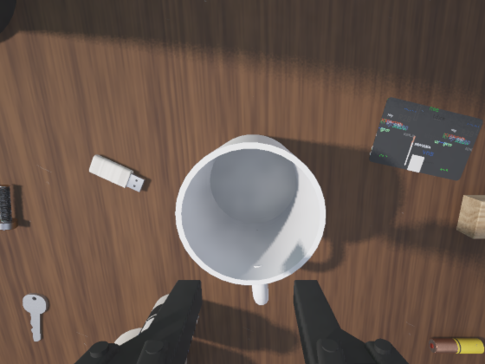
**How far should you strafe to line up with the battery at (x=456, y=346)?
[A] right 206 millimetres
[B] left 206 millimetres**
A

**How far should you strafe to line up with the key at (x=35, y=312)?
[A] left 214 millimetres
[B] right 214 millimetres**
A

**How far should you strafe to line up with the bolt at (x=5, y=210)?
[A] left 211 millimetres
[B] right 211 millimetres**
A

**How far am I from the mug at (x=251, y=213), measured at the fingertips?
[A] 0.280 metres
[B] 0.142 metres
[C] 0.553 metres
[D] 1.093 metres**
B

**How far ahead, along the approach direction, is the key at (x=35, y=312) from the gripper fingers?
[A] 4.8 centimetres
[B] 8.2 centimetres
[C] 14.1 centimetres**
C

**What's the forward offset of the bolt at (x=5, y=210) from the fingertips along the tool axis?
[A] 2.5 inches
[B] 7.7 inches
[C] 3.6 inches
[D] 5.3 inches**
D

